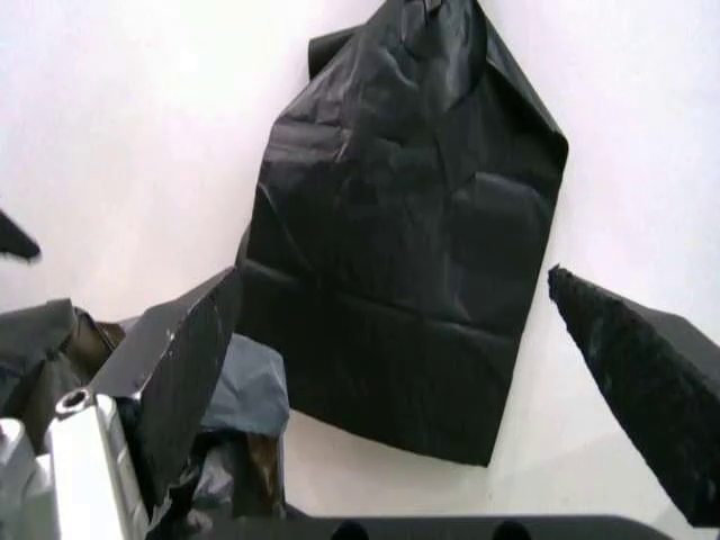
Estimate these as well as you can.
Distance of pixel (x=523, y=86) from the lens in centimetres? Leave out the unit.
32.6
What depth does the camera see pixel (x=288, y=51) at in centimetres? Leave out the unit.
41.7
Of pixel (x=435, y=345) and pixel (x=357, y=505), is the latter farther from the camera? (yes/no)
Yes.
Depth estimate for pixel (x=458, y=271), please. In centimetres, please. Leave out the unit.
36.7
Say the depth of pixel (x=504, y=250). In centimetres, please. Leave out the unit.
35.9
